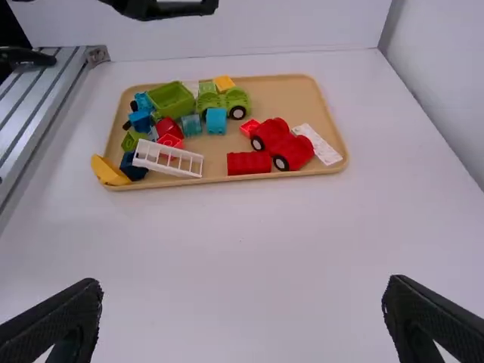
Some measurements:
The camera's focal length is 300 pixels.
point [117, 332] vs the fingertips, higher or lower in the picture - lower
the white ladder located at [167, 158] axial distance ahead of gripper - 343 mm
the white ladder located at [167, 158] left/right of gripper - left
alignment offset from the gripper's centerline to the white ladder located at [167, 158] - left by 114 mm, then down by 84 mm
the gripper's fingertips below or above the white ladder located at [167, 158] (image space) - below
